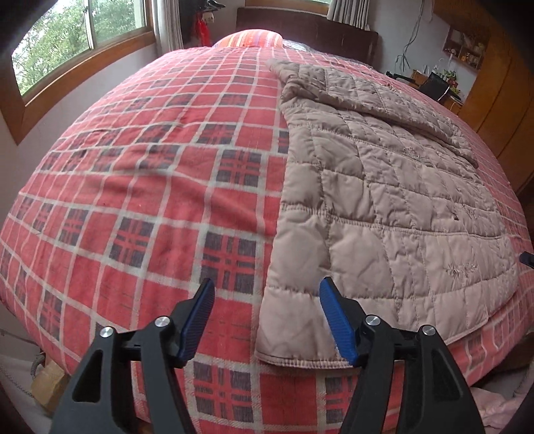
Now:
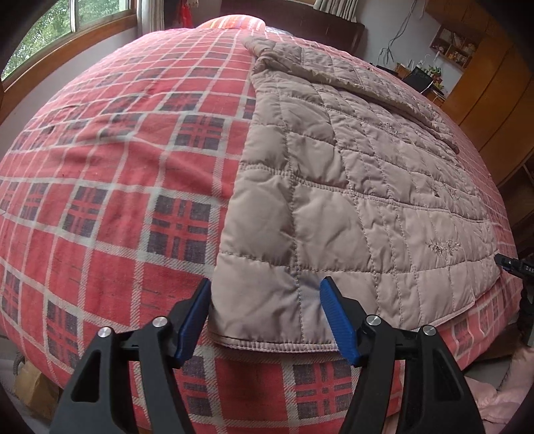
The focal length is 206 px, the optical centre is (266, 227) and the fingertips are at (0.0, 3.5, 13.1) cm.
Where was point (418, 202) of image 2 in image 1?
[438, 228]
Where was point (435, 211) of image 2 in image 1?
[453, 235]
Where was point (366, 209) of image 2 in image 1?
[391, 241]
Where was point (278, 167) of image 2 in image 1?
[315, 206]
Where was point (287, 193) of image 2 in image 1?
[324, 232]
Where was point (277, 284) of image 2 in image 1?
[316, 312]
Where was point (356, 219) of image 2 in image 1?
[383, 252]
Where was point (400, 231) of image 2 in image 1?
[421, 258]
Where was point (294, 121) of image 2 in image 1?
[326, 158]
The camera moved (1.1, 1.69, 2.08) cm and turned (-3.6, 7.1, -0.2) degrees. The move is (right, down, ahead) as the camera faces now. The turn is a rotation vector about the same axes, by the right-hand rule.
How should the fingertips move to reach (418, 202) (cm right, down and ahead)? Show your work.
In image 1: (438, 228)
Lens distortion: too large to triangulate
Depth ≈ 17.3 cm
Right of the camera ≈ 16.1 cm
Down from the camera ≈ -2.7 cm
Offset = (right, down, depth) - fingertips = (16.1, -2.7, 17.3) - (0.0, 3.5, 13.1) = (16.1, -6.2, 4.2) cm
Between the fingers? no
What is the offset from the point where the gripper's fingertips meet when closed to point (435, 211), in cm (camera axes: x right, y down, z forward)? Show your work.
In image 1: (453, 235)
Lens distortion: too large to triangulate
Depth ≈ 17.5 cm
Right of the camera ≈ 19.2 cm
Down from the camera ≈ -1.9 cm
Offset = (right, down, depth) - fingertips = (19.2, -1.9, 17.5) - (0.0, 3.5, 13.1) = (19.2, -5.4, 4.4) cm
Between the fingers? no
